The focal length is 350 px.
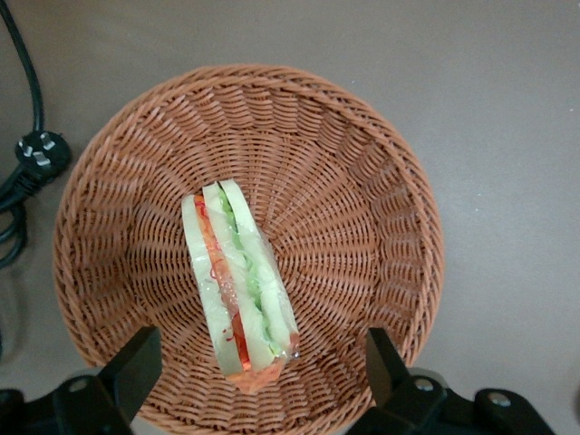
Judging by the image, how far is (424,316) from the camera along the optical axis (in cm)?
26.4

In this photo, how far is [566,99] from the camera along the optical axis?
0.31 m

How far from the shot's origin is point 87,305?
0.891ft

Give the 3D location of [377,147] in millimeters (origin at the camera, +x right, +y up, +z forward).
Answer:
(62, 55, 258)

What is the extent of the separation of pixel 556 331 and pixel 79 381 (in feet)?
1.27

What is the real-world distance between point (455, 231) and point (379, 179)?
98mm

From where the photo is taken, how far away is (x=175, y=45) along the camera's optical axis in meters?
0.30

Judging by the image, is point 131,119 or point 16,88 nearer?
point 131,119

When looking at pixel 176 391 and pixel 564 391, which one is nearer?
pixel 176 391

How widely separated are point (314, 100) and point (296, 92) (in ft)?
0.05

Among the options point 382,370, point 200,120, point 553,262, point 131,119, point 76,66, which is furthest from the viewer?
point 553,262

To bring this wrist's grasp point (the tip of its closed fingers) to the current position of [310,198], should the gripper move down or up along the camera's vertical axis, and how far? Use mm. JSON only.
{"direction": "up", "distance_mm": 73}

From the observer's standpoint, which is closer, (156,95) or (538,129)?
(156,95)

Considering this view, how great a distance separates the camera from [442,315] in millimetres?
323

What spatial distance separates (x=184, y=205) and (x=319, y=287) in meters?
0.13

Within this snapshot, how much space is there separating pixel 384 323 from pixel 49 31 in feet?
1.23

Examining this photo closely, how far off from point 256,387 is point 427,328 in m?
0.14

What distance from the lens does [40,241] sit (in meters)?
0.31

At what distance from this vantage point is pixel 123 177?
279mm

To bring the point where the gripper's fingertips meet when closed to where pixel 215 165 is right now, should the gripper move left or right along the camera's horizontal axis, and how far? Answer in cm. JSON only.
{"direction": "left", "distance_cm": 5.3}

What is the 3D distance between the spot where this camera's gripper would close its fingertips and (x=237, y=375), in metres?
0.05

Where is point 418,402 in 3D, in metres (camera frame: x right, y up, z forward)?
(0.035, -0.050, 0.097)

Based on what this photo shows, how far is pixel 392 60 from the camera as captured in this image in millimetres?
306

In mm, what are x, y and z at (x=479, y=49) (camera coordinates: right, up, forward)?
(165, 152, 307)

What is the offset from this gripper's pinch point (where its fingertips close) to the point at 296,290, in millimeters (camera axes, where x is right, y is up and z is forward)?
(16, -7, 141)

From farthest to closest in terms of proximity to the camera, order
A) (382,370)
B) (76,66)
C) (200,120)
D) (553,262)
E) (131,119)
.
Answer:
(553,262)
(76,66)
(200,120)
(131,119)
(382,370)

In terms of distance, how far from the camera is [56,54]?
0.30 m
